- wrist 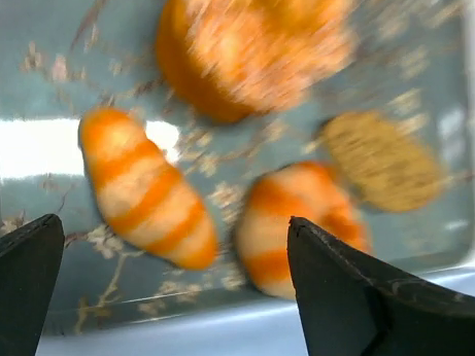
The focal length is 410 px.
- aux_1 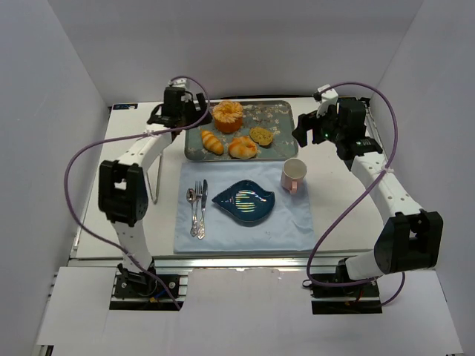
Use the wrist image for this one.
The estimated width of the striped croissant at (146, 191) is 58 mm.
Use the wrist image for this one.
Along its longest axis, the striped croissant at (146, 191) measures 129 mm.
